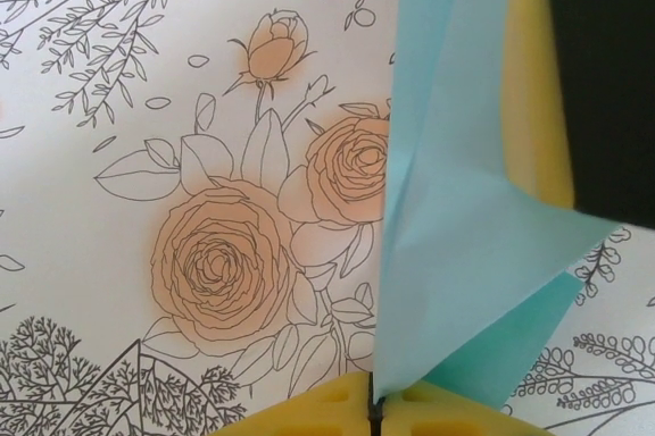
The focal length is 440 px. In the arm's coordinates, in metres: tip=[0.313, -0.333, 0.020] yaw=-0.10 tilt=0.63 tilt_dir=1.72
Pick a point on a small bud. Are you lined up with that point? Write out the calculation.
Small bud: at (273, 49)
Going straight down, the gripper lands at: (379, 389)
Offset right in the image: about -0.025 m
Offset up in the image: about 0.084 m
Image right, in the arm's axes = (cos(yaw), sin(yaw)) = (cos(-0.10), sin(-0.10)) = (0.995, -0.100)
Image up, in the arm's axes = (-sin(yaw), cos(yaw)) = (0.100, 0.995)
Move = offset right * image right + offset up * image up = -0.025 * (0.995, -0.100) + 0.084 * (0.100, 0.995) = (-0.016, 0.086) m
Target = tip + move = (0.313, -0.333) + (-0.016, 0.086) = (0.297, -0.247) m
Length of the move = sqrt((-0.016)^2 + 0.086^2) = 0.087 m
Lined up (within 0.02 m)? 0.087 >= 0.02, so no
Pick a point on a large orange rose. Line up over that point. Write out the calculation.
Large orange rose: at (227, 265)
Going straight down, the gripper lands at: (379, 389)
Offset right in the image: about -0.037 m
Offset up in the image: about 0.029 m
Image right, in the arm's axes = (cos(yaw), sin(yaw)) = (cos(-0.10), sin(-0.10)) = (0.995, -0.100)
Image up, in the arm's axes = (-sin(yaw), cos(yaw)) = (0.100, 0.995)
Move = offset right * image right + offset up * image up = -0.037 * (0.995, -0.100) + 0.029 * (0.100, 0.995) = (-0.034, 0.033) m
Target = tip + move = (0.313, -0.333) + (-0.034, 0.033) = (0.279, -0.300) m
Length of the move = sqrt((-0.034)^2 + 0.033^2) = 0.047 m
Lined up before the move (within 0.02 m)? 0.047 >= 0.02, so no
